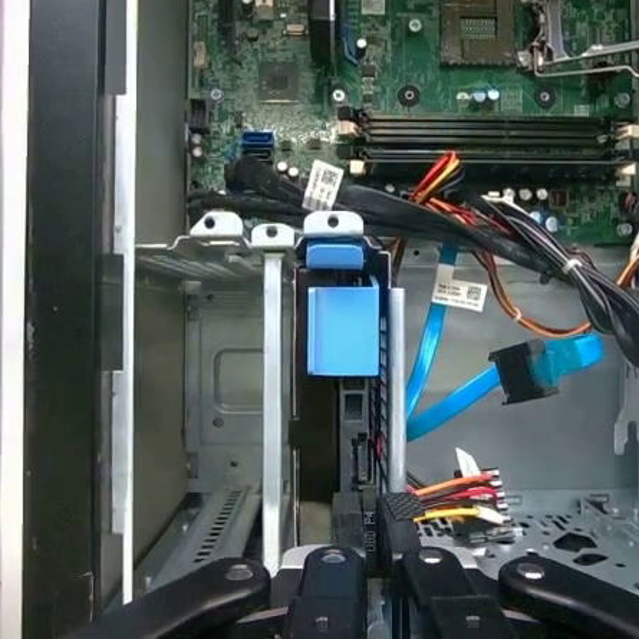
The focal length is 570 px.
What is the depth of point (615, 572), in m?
0.24
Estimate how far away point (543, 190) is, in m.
0.30
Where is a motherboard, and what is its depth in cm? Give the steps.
Location: (369, 63)
Edge pixels: (190, 96), (632, 96)
Size in pixels = 632 - 190 = 442 px
Actual size: about 24.1 cm
Depth = focal length * actual size / size in pixels = 570 * 24.1 / 442 = 31.1 cm
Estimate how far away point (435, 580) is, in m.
0.10
